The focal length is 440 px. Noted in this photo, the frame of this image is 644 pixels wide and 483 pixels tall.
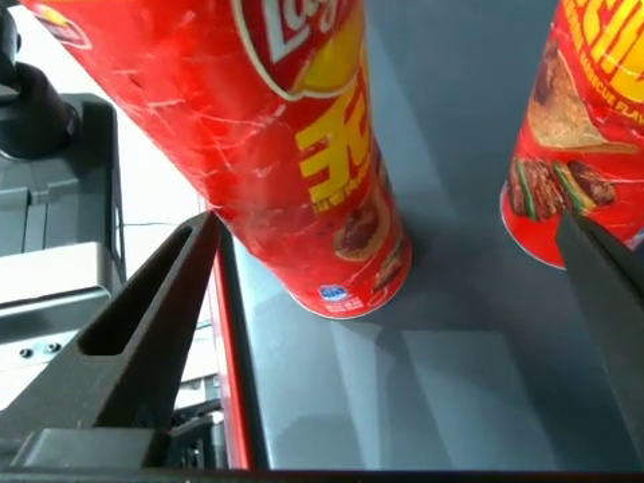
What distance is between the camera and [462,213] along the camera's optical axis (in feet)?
0.750

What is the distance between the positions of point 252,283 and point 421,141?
126 millimetres

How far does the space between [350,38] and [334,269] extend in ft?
0.281

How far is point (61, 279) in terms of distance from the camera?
0.437m

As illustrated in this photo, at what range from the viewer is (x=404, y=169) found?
0.247 meters

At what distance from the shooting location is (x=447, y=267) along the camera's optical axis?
218 mm

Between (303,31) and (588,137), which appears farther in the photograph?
(588,137)

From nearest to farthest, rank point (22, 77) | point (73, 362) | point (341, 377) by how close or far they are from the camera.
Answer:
point (73, 362) → point (341, 377) → point (22, 77)

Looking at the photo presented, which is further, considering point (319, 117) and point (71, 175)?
point (71, 175)

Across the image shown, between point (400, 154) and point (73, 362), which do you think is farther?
point (400, 154)

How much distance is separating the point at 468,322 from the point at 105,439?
0.173 metres

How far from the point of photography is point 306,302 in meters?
0.199

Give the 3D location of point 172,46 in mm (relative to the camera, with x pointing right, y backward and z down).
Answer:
(-24, -73, -32)

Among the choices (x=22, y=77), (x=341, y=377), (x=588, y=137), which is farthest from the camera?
(x=22, y=77)

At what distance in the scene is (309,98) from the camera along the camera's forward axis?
0.092 metres

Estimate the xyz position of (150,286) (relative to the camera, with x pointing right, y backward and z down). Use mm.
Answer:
(-37, -99, 10)

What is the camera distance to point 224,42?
0.074 m

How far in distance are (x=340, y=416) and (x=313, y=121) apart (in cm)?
14.7

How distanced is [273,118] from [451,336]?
15.1 cm

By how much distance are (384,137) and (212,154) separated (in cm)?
17.6

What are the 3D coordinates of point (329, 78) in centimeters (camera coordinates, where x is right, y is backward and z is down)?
(0.2, -9.2, -3.4)

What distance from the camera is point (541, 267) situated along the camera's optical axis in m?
0.208

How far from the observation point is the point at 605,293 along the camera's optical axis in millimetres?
94
